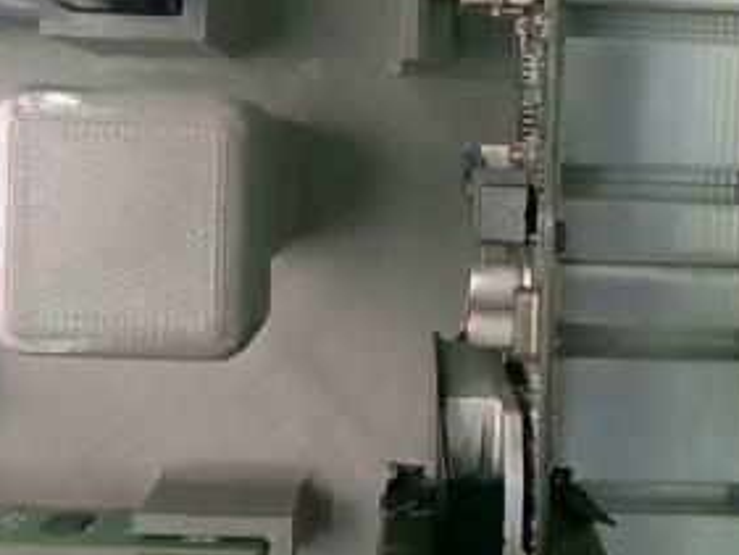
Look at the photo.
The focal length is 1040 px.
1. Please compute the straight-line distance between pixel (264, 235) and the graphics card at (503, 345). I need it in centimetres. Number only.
5
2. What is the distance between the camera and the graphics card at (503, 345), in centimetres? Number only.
15
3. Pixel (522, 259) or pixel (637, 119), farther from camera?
pixel (637, 119)
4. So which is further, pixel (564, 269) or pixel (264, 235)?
pixel (564, 269)
